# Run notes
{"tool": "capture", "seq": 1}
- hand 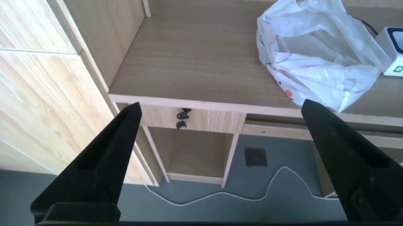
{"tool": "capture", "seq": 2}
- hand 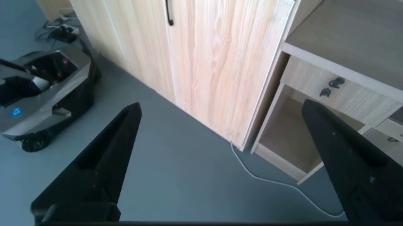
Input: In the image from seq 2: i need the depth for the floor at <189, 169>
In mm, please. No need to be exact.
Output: ~1066 mm
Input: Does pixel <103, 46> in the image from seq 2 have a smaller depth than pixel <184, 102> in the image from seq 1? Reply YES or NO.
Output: NO
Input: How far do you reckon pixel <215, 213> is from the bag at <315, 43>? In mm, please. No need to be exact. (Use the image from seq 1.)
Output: ~818 mm
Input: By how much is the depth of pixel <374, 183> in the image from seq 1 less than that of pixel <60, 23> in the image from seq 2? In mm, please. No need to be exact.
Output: 1512 mm
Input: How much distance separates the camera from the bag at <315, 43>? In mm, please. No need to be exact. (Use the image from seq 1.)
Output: ~577 mm
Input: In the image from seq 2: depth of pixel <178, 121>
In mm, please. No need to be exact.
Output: ~1221 mm
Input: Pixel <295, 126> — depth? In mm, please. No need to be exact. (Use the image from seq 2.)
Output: ~1112 mm
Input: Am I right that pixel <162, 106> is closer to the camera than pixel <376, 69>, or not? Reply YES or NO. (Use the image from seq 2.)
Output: NO
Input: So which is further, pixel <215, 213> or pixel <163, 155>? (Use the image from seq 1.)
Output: pixel <215, 213>
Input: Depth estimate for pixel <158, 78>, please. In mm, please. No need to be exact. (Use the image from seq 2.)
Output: ~1116 mm
